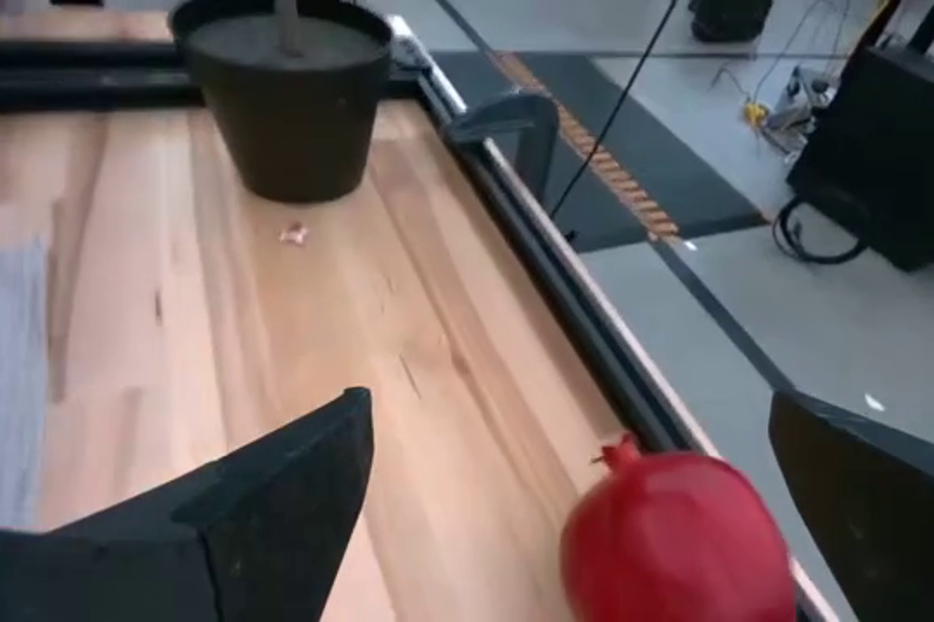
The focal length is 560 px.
**Lining up with the red pomegranate at (680, 536) — what's the left/right and up/down move for the gripper, in centimeters? Answer in a sentence.**
The in-plane displacement between the gripper axis and the red pomegranate at (680, 536) amounts to 4 cm to the right and 8 cm down.

**Within 2 cm, is the end effector aimed at the metal rail at (552, 275)? (Y/N)**
N

**How far away along the pointing direction is the black pot at (291, 87) from the gripper fingertips, in centimeters? Answer in a sentence.**
For the fingertips to be even with the black pot at (291, 87), the arm must advance 22 cm.

**is the black pot at (291, 87) on the gripper's right side
(Y/N)**
N

**Please tell me the depth of the metal rail at (552, 275) as seen from the camera. (in centimeters) Answer in a sentence.**
From where the picture was taken, the metal rail at (552, 275) is about 34 cm away.

**Tell me the distance between the camera and the red pomegranate at (680, 536). (in centimeters) Answer in a sentence.**
Along the camera's viewing axis, the red pomegranate at (680, 536) is 18 cm out.

